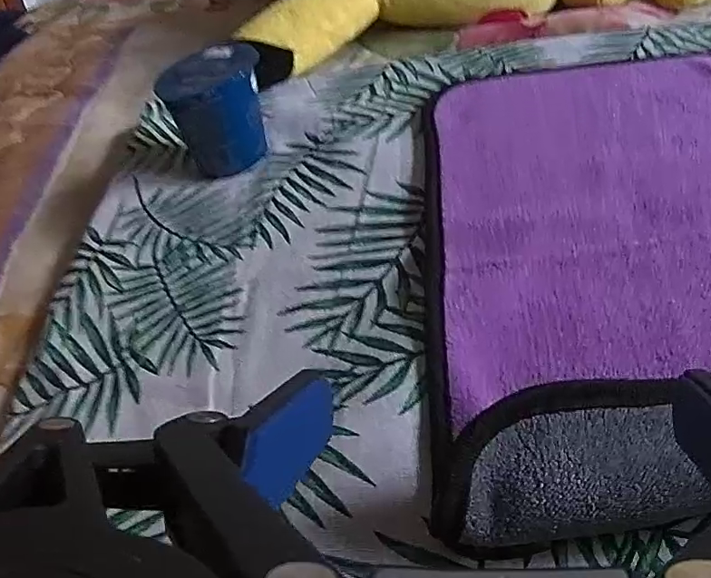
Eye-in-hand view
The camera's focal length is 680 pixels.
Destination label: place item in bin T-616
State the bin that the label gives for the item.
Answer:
Bin T-616
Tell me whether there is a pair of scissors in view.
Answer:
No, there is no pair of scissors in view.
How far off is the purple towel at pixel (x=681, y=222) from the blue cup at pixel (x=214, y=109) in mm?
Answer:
262
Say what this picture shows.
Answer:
A gripper's dark jaws reach over a patterned cloth that holds a blue cup and a purple towel with a folded gray corner, with something yellow at the top edge.
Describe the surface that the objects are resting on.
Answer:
They are resting on a white cloth printed with green palm leaves.
